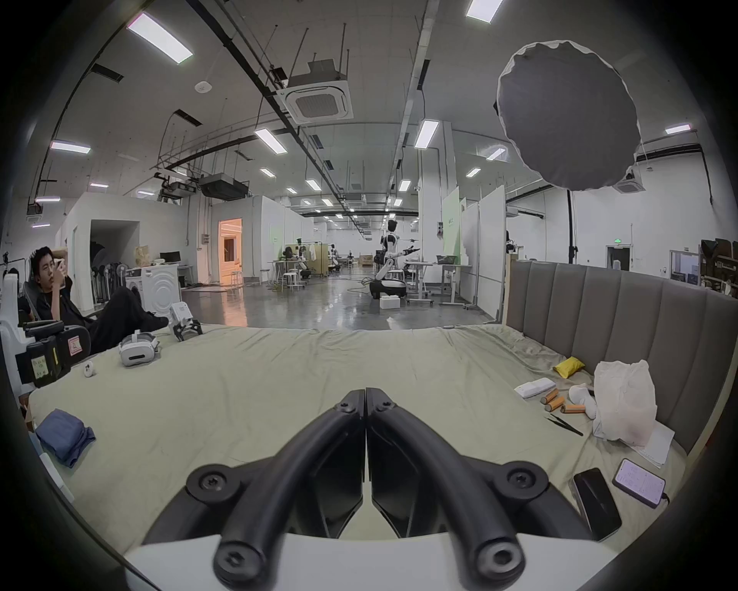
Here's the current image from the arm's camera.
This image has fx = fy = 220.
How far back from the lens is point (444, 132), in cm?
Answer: Depth: 504.0 cm.
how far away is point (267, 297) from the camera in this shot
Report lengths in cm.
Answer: It's about 461.2 cm away.
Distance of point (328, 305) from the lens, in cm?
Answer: Point (328, 305) sits about 387.4 cm away.
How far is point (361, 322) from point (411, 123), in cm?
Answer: About 572.3 cm apart.
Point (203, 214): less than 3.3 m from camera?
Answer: no
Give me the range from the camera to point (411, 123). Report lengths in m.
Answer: 4.863 m or so.
